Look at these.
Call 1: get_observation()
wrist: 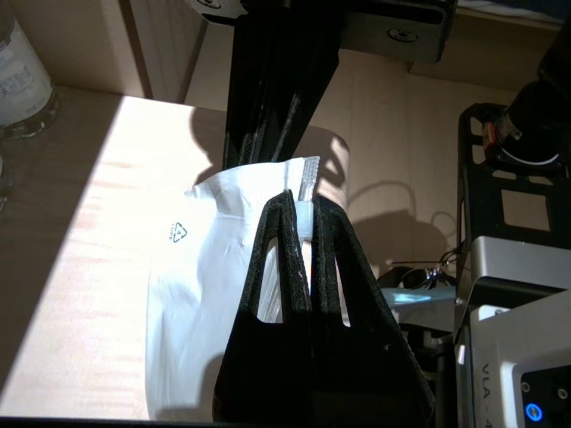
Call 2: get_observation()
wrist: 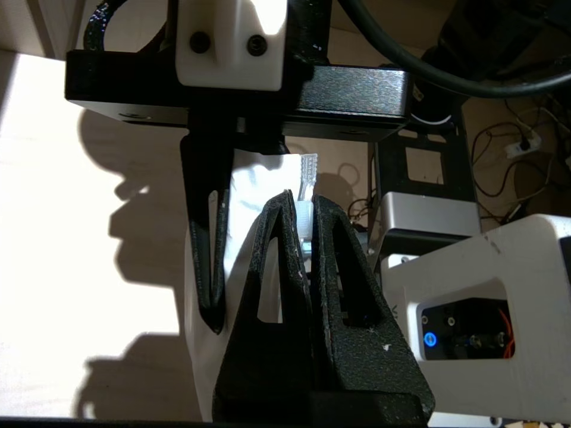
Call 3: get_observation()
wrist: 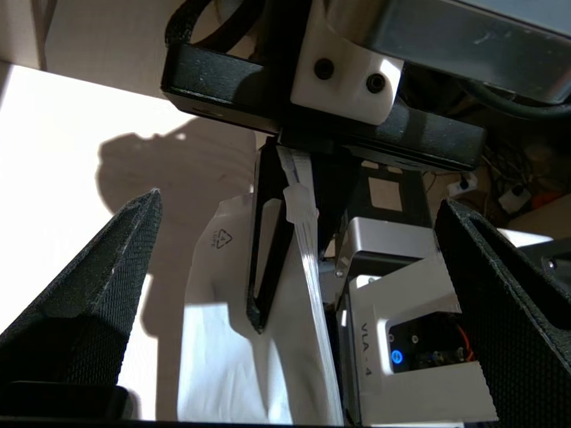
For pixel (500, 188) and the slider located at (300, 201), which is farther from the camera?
pixel (500, 188)

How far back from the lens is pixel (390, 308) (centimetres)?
43.7

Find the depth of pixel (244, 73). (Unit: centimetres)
13.1

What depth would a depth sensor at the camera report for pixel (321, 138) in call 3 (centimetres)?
14.1

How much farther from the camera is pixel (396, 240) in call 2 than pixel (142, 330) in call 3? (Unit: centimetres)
25.2

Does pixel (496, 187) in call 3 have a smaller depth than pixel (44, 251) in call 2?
No.

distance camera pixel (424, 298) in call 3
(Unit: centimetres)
39.0

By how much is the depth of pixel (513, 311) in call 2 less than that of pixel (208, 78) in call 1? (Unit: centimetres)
103.5

